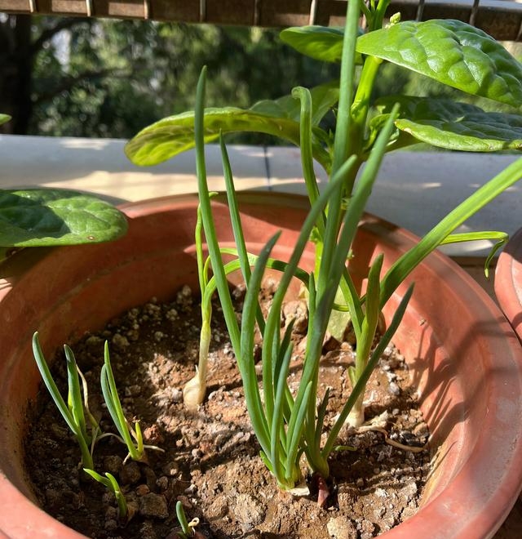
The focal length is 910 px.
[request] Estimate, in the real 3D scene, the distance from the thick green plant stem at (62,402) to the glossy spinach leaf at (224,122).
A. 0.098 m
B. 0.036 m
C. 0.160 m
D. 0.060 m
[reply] C. 0.160 m
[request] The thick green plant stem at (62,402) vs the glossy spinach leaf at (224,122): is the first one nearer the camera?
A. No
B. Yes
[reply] B. Yes
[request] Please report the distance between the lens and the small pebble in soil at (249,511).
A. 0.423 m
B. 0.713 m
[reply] A. 0.423 m
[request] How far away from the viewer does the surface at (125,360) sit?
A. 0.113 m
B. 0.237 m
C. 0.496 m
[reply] C. 0.496 m
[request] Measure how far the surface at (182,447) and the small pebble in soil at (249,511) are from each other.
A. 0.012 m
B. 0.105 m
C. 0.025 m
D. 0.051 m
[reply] D. 0.051 m
